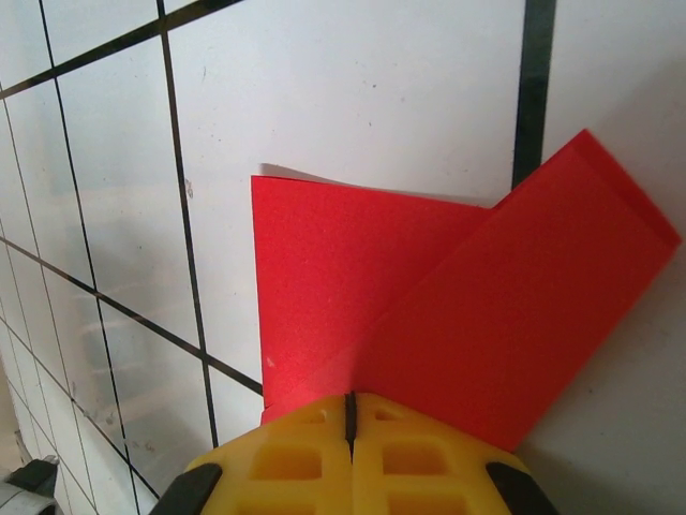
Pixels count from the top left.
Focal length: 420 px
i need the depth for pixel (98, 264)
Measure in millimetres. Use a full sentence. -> Pixel (98, 264) sits 194 mm from the camera.
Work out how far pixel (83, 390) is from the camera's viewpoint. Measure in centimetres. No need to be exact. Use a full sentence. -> The estimated depth of pixel (83, 390) from the camera is 27 cm.
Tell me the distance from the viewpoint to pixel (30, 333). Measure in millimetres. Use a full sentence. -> Pixel (30, 333) appears at a camera distance of 346 mm.
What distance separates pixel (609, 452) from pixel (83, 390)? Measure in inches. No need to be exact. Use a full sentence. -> distance from pixel (609, 452) to pixel (83, 390) is roughly 12 in
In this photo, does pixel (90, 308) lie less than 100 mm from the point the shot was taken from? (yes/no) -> No.
